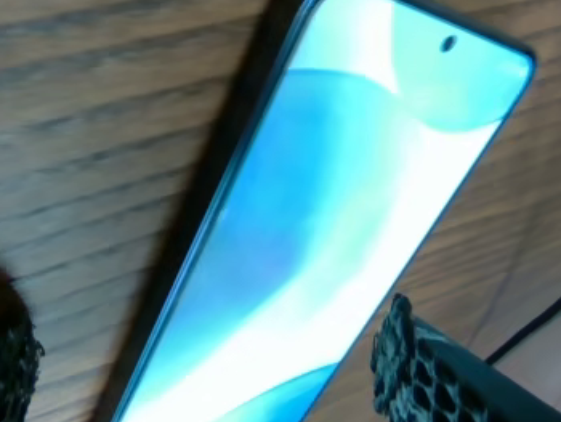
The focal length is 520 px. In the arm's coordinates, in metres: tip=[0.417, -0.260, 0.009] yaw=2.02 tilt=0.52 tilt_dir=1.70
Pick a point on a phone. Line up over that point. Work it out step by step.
Phone: at (380, 87)
Spot straight below the gripper: (181, 293)
Offset right in the picture ≈ 0.041 m
Offset up in the picture ≈ 0.036 m
Picture right, in the arm's axes = (cos(yaw), sin(yaw)) = (cos(2.02), sin(2.02)) = (-0.434, 0.901)
Picture up, in the arm's axes = (-sin(yaw), cos(yaw)) = (-0.901, -0.434)
Move = offset right × picture right + offset up × picture up = 0.041 × (-0.434, 0.901) + 0.036 × (-0.901, -0.434) = (-0.050, 0.021) m
Goal = tip + move = (0.417, -0.260) + (-0.050, 0.021) = (0.367, -0.239) m
Distance to move = √((-0.050)² + 0.021²) = 0.054 m
Lined up to begin with (within 0.02 m)? 0.054 ≥ 0.02, so no
